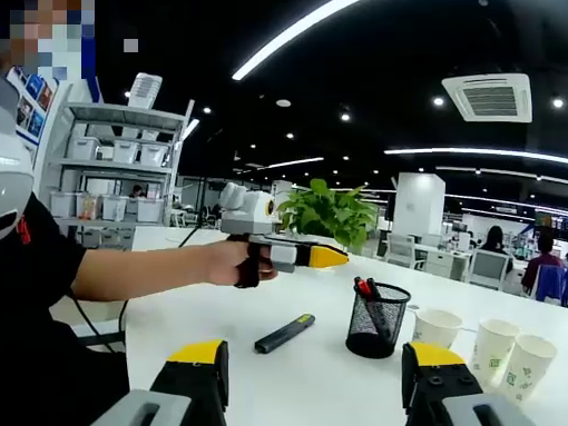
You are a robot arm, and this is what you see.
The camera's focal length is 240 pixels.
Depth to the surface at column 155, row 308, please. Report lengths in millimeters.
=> 266 millimeters
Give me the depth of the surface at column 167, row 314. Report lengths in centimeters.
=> 26.2 centimeters
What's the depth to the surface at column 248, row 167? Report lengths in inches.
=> 182.6 inches
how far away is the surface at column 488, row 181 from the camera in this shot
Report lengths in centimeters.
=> 375.5 centimeters
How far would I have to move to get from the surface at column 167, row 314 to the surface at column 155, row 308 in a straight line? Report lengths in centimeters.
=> 2.3 centimeters
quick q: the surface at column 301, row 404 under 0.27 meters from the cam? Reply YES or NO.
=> YES
